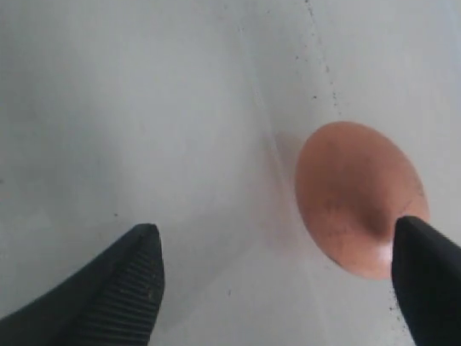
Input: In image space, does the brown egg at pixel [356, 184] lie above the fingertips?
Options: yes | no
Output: yes
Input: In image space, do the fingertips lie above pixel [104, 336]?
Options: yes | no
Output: yes
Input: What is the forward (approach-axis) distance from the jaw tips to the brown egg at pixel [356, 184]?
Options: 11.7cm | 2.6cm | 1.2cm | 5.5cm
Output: 1.2cm
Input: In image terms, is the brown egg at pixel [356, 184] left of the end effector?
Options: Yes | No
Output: No
